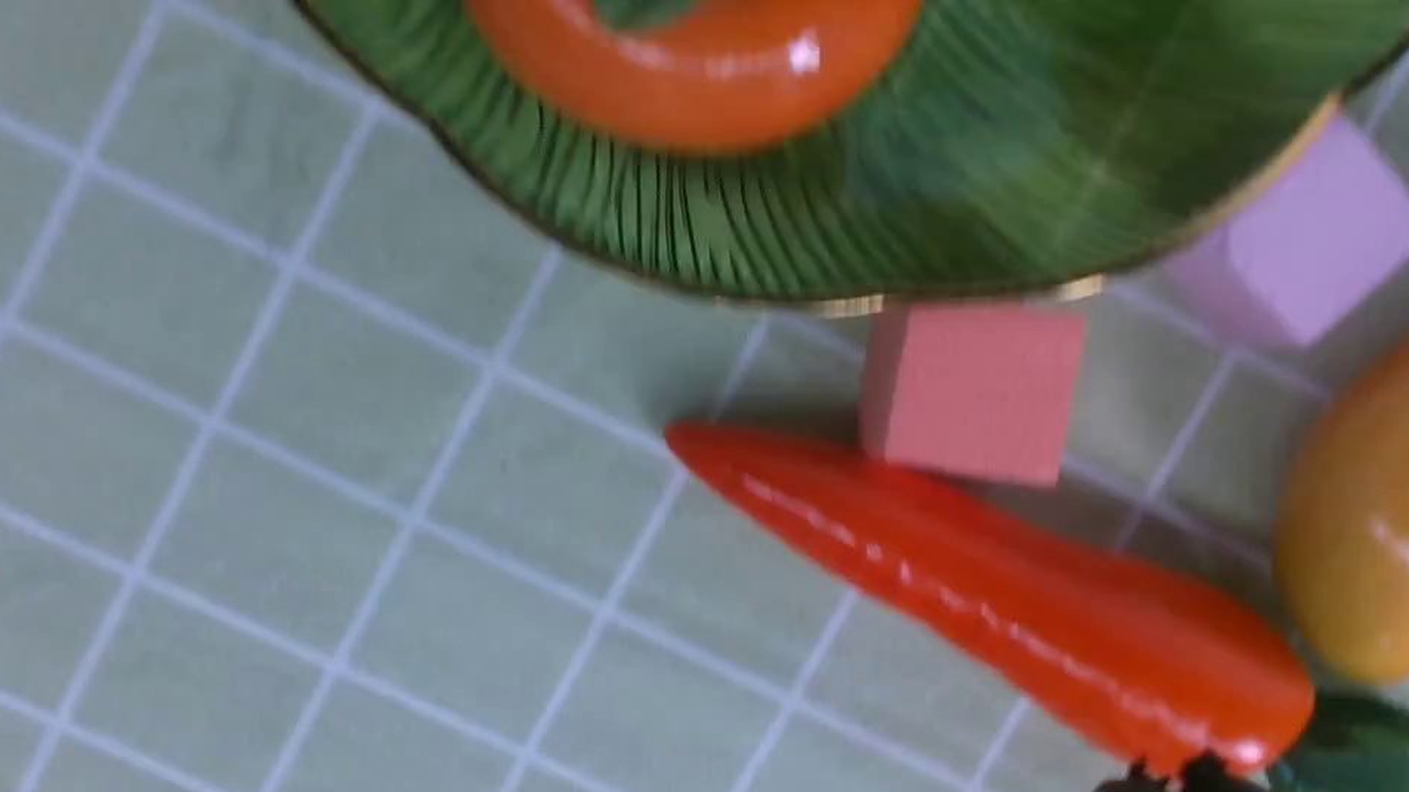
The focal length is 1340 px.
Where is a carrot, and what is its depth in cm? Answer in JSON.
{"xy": [1114, 637], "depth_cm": 27.3}
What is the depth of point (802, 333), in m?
0.295
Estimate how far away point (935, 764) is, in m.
0.309
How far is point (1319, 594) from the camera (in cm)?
27.9
